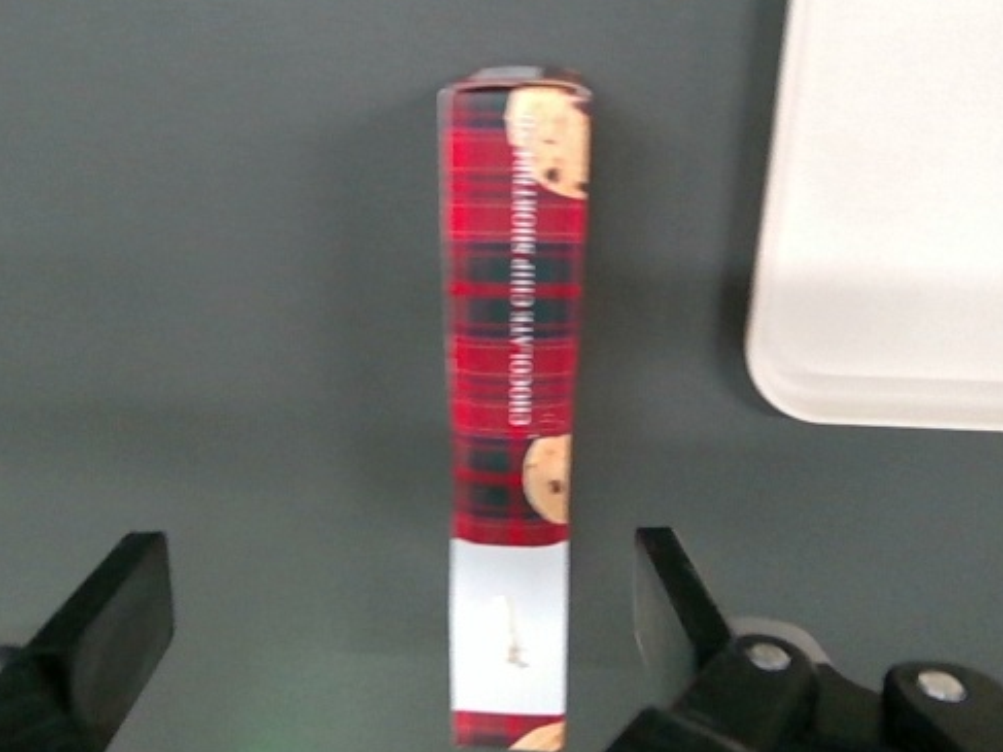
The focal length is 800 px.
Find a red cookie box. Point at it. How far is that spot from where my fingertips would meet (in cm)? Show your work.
Where the fingertips would meet: at (395, 532), depth ≈ 16.3 cm
Red cookie box: at (517, 388), depth ≈ 24.1 cm
Forward = object depth − fingertip depth = 24.1 − 16.3 = 7.8 cm
Right of the fingertips ≈ 3.1 cm
Down from the fingertips ≈ -1.9 cm
Distance = √(forward² + right² + down²) = √(7.8² + 3.1² + (-1.9)²) = 8.6 cm
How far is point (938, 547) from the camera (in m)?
0.350
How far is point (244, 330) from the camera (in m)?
0.336
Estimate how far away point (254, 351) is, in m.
0.339
